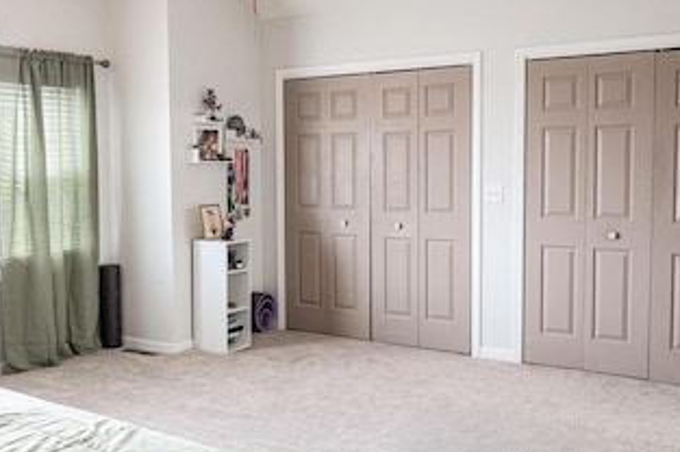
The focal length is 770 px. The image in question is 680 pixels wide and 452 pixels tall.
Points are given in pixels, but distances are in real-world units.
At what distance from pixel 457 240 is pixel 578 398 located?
1392 mm

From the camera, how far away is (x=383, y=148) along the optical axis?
5.70 meters

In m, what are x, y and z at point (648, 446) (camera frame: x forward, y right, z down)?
(3.79, 1.39, 1.01)

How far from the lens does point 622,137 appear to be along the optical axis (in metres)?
4.93

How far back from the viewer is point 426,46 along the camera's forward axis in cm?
546

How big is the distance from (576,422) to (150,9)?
362cm

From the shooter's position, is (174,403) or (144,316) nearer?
(174,403)

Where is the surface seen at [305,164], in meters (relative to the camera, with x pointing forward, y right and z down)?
(6.03, -0.28, -0.48)

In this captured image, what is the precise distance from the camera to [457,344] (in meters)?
5.53

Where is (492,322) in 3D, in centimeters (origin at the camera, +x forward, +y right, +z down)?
(541, 100, 65)

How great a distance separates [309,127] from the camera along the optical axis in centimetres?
597

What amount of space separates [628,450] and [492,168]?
2.15 metres

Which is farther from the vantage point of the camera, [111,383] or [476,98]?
[476,98]

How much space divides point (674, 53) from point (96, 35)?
3665mm

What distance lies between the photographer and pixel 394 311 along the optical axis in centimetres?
576

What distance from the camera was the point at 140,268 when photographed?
17.5 feet

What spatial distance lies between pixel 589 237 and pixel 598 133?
2.12 ft

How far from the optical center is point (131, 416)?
3.92 meters

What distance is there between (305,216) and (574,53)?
2245mm

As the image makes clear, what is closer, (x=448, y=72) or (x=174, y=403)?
(x=174, y=403)

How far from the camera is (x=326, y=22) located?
5.79m
